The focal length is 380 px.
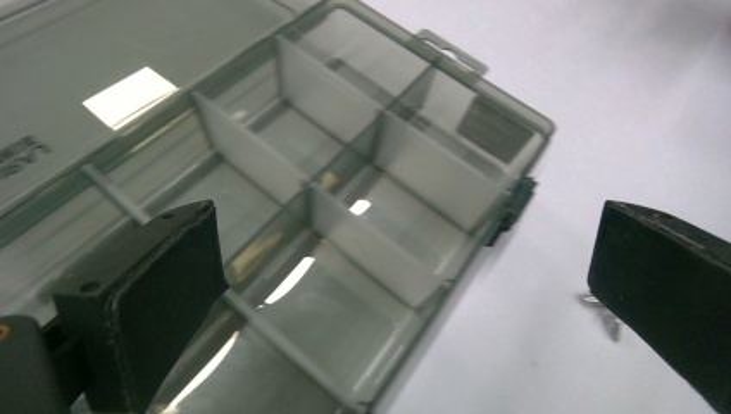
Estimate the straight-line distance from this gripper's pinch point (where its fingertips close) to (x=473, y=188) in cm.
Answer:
6.3

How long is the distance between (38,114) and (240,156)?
0.11m

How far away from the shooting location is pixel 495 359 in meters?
0.16

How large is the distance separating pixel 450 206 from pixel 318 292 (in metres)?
0.07

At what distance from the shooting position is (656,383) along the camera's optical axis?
170 millimetres

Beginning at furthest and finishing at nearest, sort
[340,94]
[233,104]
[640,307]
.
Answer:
[233,104] → [340,94] → [640,307]

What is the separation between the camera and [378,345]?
6.25 inches

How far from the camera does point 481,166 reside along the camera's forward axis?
20.8cm

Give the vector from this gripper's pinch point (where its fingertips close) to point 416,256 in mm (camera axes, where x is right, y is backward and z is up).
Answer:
(14, -67, -21)

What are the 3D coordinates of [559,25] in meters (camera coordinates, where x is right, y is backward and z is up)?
(0.147, -0.282, 0.139)

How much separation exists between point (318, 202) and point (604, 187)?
0.17 metres

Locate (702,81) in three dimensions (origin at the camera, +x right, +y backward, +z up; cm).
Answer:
(24.9, -27.5, 9.3)

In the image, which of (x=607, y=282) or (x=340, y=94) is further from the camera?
(x=340, y=94)

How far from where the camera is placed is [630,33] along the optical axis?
0.953 ft

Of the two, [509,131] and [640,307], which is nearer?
[640,307]

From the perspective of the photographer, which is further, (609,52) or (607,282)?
(609,52)

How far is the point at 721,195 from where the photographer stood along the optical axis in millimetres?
226

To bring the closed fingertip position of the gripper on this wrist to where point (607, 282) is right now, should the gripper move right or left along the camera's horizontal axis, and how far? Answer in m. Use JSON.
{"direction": "right", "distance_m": 0.045}

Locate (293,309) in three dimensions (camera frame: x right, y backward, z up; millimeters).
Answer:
(-31, -161, -44)

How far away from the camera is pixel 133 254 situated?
2.50 inches

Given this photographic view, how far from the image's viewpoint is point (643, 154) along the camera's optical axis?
0.23 metres

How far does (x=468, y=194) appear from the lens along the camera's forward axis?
0.544ft

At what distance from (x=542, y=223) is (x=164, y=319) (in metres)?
0.19

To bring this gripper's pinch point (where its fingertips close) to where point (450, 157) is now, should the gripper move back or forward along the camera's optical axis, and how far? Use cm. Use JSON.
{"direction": "forward", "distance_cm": 4.5}

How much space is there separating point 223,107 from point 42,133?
0.277 feet

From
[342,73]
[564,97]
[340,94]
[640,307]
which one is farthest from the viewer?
[564,97]

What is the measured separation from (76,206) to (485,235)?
0.18 m
